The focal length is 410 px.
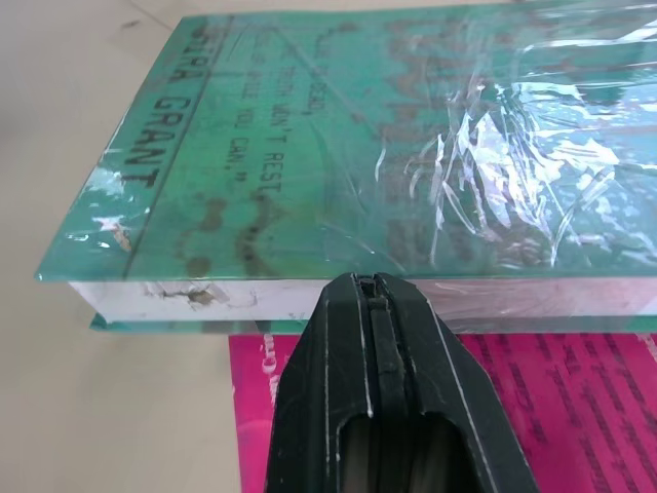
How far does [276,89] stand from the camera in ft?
0.494

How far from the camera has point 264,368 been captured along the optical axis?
0.389 feet

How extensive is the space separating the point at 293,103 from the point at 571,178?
0.092 meters

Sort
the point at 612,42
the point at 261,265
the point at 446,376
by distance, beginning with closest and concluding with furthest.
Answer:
the point at 446,376 → the point at 261,265 → the point at 612,42

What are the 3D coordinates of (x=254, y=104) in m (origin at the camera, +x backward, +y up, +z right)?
(-0.146, 0.052, -0.025)

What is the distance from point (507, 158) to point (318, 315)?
8.0 centimetres

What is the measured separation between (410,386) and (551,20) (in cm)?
17.8

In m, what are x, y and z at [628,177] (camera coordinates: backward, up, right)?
(-0.112, 0.019, 0.085)

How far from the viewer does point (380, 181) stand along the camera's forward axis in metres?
0.117

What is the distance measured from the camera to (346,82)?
0.150 m

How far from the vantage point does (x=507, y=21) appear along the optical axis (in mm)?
169

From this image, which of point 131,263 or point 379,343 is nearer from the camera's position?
point 379,343

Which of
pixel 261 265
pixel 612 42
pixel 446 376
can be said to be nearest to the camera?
pixel 446 376

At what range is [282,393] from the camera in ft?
0.198

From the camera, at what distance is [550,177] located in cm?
11.3

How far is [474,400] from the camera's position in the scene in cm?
5.8

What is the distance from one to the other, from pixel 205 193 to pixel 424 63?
9.6 cm

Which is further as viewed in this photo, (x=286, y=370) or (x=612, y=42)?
(x=612, y=42)

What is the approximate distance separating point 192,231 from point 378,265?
0.168 ft

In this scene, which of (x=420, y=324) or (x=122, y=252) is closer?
(x=420, y=324)

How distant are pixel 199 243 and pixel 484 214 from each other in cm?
7.6

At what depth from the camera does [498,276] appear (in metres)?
0.097

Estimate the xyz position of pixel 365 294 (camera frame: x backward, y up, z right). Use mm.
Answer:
(-84, -10, 9)
